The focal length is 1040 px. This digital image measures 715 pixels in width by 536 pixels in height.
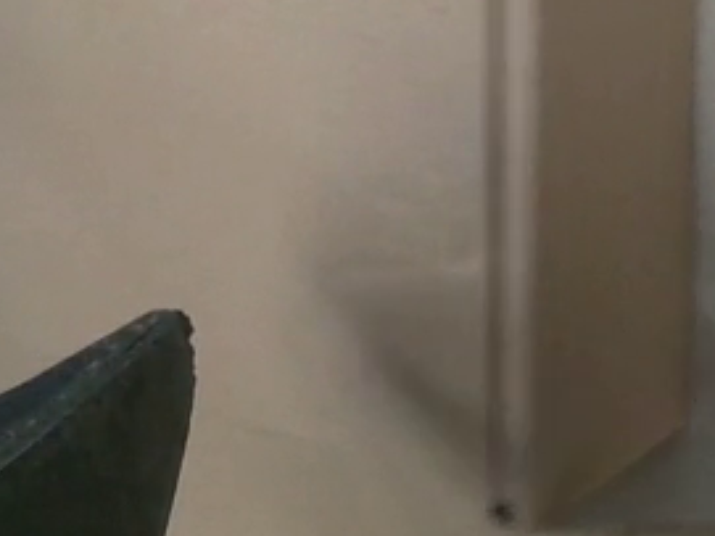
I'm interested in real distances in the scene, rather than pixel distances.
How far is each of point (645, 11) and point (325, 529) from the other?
4.00 inches

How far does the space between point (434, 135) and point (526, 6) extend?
2.3cm

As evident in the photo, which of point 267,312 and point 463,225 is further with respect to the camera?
point 267,312

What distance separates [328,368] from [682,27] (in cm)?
8.0

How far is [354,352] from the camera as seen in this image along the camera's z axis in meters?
0.167

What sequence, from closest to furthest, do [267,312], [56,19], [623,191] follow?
[623,191] < [267,312] < [56,19]

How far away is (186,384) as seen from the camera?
148 millimetres

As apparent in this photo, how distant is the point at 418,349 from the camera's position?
157 mm

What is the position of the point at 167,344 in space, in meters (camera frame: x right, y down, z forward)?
(-0.024, 0.010, 0.139)

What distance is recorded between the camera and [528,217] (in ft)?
0.461

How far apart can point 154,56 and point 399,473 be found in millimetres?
86

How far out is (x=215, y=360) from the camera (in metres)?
0.194

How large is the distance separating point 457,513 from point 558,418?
0.075 feet

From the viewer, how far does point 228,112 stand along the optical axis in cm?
17.8

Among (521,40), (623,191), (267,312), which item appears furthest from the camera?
(267,312)

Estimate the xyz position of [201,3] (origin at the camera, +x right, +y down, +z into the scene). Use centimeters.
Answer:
(-2.6, -4.5, 17.7)

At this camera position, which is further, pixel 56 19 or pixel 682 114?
pixel 56 19

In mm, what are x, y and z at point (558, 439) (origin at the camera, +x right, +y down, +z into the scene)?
(29, 25, 151)

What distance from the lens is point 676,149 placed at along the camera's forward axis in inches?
6.61

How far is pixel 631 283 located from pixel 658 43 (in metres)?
0.038

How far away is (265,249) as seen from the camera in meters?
0.177

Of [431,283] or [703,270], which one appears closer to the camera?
[431,283]

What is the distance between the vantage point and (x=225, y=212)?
0.601ft
